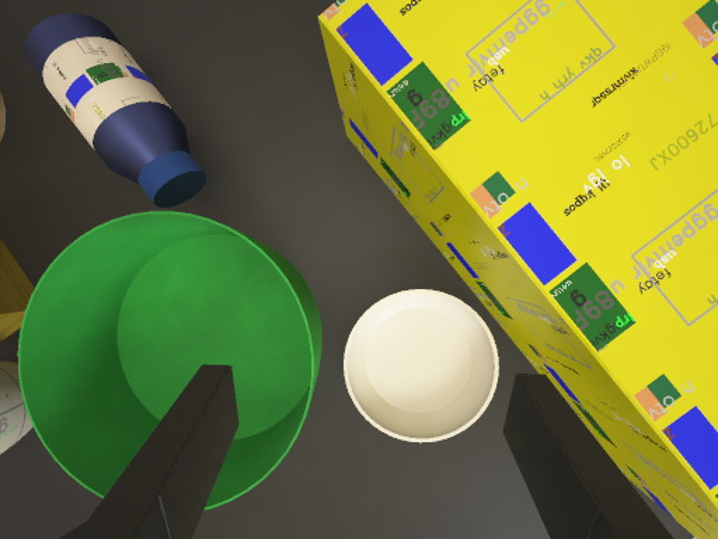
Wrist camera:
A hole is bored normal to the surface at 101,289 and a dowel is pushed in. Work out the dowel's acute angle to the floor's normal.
84°
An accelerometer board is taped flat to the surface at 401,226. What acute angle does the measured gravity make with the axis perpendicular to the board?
0°
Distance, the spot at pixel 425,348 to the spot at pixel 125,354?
18 centimeters
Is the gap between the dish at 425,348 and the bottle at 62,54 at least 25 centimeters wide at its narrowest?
no
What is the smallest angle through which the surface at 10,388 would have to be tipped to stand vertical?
8°
